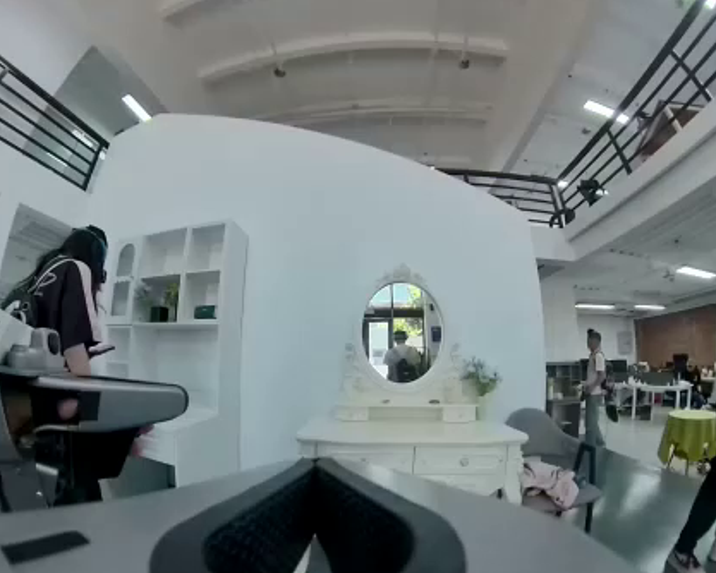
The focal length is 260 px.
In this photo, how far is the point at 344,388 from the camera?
136.7 cm

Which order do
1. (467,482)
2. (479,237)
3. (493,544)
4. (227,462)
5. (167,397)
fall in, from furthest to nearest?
(479,237) > (227,462) > (467,482) > (167,397) > (493,544)

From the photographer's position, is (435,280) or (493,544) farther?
(435,280)

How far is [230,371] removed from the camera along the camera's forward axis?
53.26 inches

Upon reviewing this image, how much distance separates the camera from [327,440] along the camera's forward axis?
3.115 ft

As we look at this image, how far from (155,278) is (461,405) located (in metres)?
1.99

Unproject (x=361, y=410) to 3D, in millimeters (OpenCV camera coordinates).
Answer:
(32, 644, 1252)

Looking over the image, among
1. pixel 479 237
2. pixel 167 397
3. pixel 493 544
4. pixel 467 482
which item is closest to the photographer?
pixel 493 544

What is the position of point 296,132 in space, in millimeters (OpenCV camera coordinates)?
(-431, -1185, 1837)

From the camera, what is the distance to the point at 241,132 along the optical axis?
1880 millimetres

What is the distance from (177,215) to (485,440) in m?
2.40

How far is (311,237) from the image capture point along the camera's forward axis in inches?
63.68

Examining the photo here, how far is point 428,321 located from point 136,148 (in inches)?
122.67

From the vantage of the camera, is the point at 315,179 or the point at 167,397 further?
the point at 315,179

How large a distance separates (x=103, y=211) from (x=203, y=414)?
7.424ft

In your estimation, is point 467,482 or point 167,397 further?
point 467,482

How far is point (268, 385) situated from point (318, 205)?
1191mm

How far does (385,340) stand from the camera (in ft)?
4.81

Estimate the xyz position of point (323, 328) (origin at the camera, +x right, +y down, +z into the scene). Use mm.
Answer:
(-198, 244, 1485)

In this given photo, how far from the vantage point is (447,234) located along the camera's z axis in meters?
1.60

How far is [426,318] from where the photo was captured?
149.2 centimetres

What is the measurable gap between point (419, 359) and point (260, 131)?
2.05m

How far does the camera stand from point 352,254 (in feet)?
5.18
